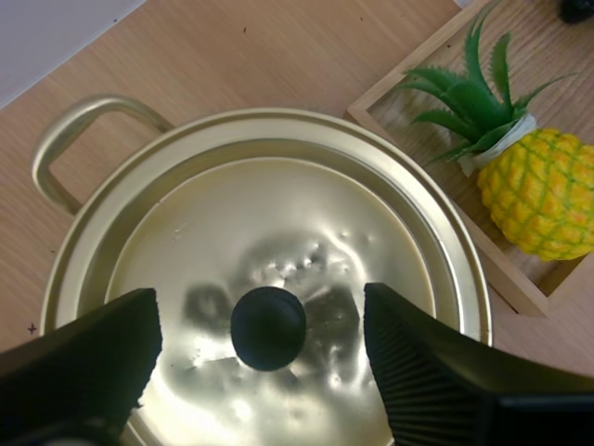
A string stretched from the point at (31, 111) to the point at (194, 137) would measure 14.9cm.
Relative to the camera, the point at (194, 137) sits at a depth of 14.2cm.
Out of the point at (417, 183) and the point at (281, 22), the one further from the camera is the point at (281, 22).
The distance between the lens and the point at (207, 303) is 13.5cm.
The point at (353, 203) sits 14.9cm from the camera.
